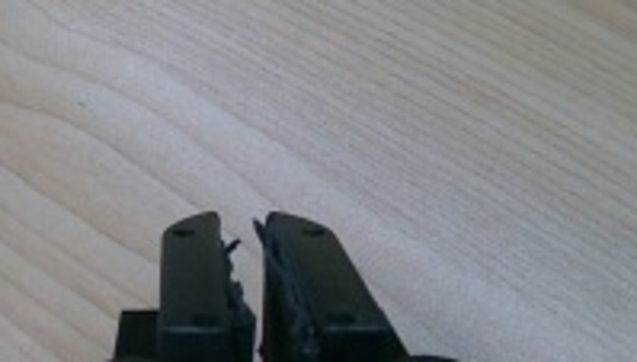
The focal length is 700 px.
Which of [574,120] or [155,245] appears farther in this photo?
[574,120]

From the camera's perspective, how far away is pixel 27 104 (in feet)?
0.56

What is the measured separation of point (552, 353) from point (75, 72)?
130mm

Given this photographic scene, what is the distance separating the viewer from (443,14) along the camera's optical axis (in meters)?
0.19

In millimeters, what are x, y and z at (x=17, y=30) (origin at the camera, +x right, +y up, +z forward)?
(-82, 42, 182)

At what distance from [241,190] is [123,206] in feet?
0.09

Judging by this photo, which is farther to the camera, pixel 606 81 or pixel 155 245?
pixel 606 81

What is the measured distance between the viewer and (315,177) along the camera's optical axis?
166 mm

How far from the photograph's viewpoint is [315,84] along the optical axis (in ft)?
0.58

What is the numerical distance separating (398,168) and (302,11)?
0.05 meters

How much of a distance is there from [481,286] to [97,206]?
88 mm

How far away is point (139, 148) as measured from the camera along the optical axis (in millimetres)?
167

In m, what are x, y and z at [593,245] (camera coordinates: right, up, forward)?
(0.058, -0.014, 0.162)

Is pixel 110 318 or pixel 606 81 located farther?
pixel 606 81

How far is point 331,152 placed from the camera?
0.17m

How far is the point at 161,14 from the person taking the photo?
0.19 metres

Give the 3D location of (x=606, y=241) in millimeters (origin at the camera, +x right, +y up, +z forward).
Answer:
(60, -13, 163)

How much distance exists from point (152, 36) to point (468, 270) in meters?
0.10

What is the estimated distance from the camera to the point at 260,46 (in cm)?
18.2

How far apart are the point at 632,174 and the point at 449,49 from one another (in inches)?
1.98

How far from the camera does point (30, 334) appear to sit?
145mm
